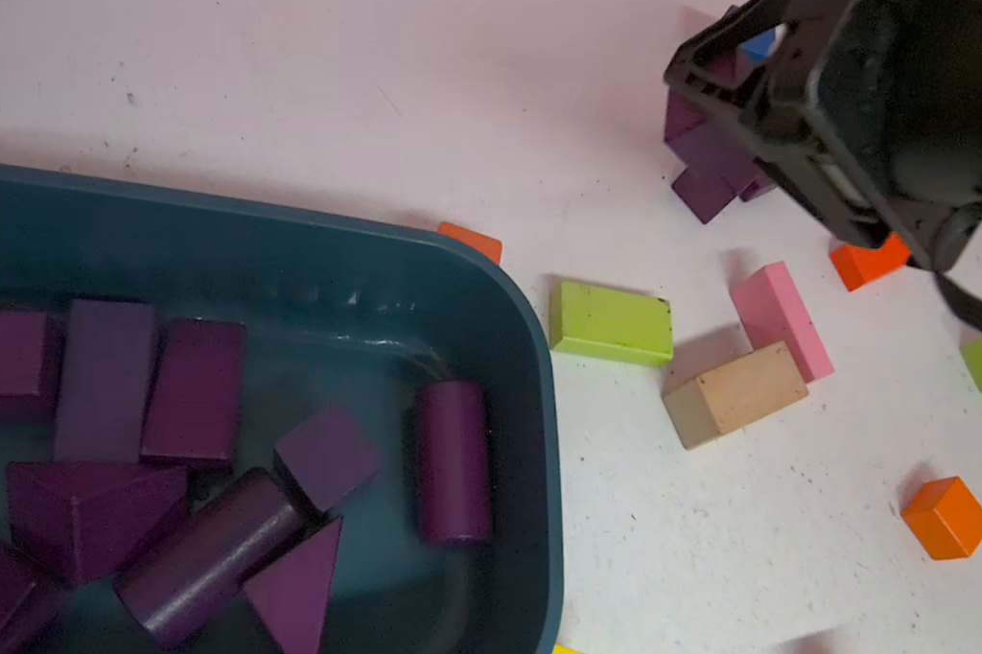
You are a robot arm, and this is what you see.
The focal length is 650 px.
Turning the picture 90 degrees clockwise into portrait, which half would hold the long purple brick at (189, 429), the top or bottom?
top
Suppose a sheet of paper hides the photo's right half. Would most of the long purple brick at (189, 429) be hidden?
no
